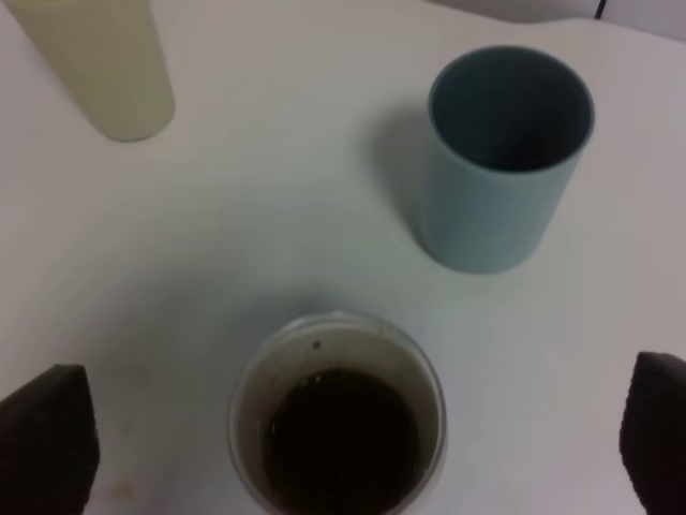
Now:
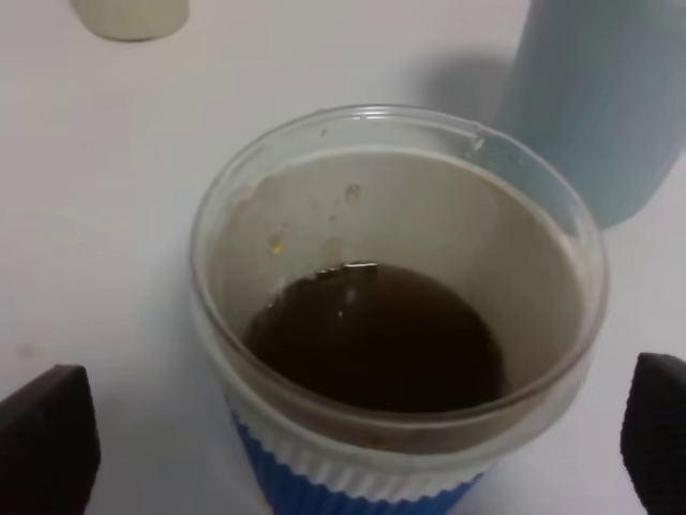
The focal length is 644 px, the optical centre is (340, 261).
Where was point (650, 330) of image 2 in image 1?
[544, 384]
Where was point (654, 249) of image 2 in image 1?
[553, 315]
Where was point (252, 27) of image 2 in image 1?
[253, 125]
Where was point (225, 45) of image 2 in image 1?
[235, 150]
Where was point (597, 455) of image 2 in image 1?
[505, 479]
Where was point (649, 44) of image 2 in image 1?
[521, 219]
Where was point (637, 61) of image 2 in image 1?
[516, 226]
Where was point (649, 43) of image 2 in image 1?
[521, 219]
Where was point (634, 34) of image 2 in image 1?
[508, 219]
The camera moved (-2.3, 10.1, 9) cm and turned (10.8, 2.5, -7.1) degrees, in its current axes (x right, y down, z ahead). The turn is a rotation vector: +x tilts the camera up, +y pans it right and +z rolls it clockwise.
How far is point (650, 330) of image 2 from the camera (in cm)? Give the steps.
In image 1: (544, 384)
Lens distortion: small
Without the rotation = (544, 384) rotated by (-10.8, -2.5, 7.1) degrees = (499, 538)
Disparity in y = 538 - 330 = 208 px
Pixels from centre = 538 - 261 = 277 px
Depth = (focal length × move down - pixels from centre × move ahead) / disparity = (644 × 10.1 - 277 × 9) / 208 = (6504.4 - 2493) / 208 = 4011.4 / 208 = 19.3 cm
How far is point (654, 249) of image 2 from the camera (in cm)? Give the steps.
In image 1: (553, 315)
Lens distortion: small
Without the rotation = (553, 315) rotated by (-10.8, -2.5, 7.1) degrees = (514, 464)
Disparity in y = 464 - 249 = 215 px
Pixels from centre = 464 - 261 = 203 px
Depth = (focal length × move down - pixels from centre × move ahead) / disparity = (644 × 10.1 - 203 × 9) / 215 = (6504.4 - 1827) / 215 = 4677.4 / 215 = 21.8 cm
